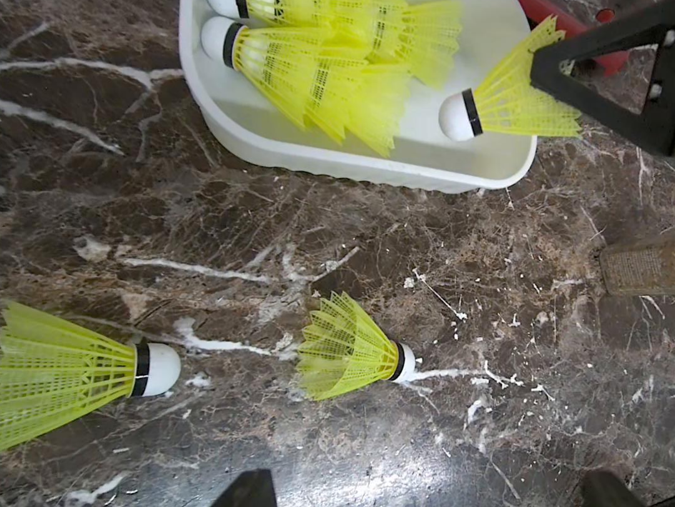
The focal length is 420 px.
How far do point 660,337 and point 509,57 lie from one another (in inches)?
15.54

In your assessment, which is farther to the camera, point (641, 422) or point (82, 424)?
point (641, 422)

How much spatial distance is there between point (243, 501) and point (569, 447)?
1.266 ft

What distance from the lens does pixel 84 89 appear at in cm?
28.1

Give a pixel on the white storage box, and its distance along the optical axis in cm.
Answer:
(351, 170), 27.4 cm

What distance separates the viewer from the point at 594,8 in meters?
0.352

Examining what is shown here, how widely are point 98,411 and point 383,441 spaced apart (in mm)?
176

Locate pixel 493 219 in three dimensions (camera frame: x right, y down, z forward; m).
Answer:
(0.144, -0.029, 0.364)

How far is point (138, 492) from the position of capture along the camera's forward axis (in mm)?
266

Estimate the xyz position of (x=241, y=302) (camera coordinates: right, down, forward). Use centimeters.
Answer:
(-5.9, 3.0, 29.3)

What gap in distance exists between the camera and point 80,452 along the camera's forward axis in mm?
261

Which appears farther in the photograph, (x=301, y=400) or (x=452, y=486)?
(x=452, y=486)

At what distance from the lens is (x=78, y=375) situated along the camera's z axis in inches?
8.95

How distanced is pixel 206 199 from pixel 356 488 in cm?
21.1

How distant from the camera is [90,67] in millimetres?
283

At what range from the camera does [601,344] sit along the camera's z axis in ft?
1.281

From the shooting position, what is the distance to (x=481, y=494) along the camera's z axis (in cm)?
33.0

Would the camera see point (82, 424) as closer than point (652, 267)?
Yes
